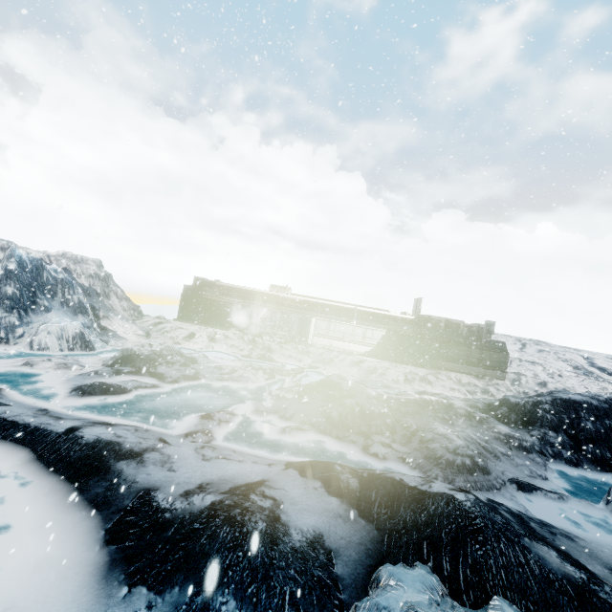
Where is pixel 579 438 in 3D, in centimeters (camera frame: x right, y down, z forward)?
(1330, 645, 1491)

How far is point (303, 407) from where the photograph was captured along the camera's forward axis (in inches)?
544

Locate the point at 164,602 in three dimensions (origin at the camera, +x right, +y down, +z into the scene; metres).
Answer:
(-2.11, 4.43, 4.57)

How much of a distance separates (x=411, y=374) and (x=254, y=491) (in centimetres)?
2113

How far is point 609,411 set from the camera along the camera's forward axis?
53.1 ft

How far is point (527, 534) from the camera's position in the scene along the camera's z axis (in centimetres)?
687

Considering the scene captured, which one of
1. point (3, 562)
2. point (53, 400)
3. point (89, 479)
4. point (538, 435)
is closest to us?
point (3, 562)

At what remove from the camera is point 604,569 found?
6871 mm

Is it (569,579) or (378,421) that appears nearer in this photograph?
(569,579)

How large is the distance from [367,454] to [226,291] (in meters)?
26.0

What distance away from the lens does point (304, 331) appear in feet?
100.0

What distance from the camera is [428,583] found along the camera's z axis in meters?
5.20

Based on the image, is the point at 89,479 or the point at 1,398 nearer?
the point at 89,479

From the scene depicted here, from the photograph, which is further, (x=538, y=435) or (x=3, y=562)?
(x=538, y=435)

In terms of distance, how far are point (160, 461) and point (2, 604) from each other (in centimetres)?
349

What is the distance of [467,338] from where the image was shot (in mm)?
29250

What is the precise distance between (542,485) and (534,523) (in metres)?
4.12

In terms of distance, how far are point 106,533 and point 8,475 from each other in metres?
3.40

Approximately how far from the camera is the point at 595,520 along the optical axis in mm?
9680

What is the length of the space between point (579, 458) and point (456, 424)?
5.85m

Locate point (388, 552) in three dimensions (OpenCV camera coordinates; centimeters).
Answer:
(163, 485, 602)

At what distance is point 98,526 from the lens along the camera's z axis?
5914 mm

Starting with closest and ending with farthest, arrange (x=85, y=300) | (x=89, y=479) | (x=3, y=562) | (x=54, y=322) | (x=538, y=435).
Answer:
(x=3, y=562) → (x=89, y=479) → (x=538, y=435) → (x=54, y=322) → (x=85, y=300)
